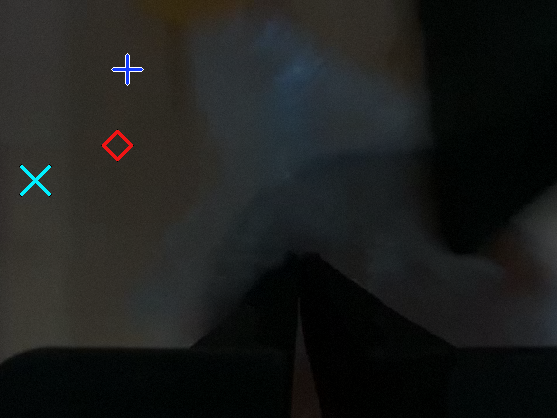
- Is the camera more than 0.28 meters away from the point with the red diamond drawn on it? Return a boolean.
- false
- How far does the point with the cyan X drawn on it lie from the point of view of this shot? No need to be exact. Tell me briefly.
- 0.16 meters from the camera.
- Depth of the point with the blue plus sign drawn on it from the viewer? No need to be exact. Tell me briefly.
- 0.16 meters or so.
